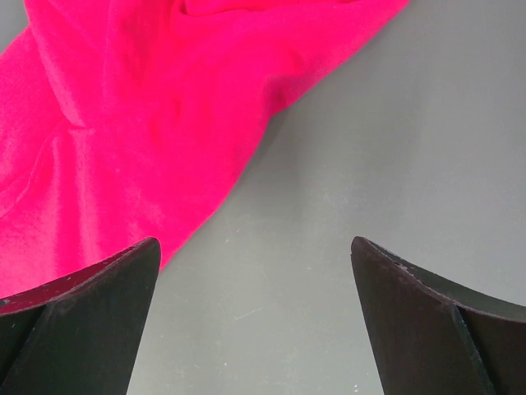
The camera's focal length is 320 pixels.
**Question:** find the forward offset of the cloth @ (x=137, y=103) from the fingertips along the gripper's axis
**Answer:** Approx. 7.4 centimetres

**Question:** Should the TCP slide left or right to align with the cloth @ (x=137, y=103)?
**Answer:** Left

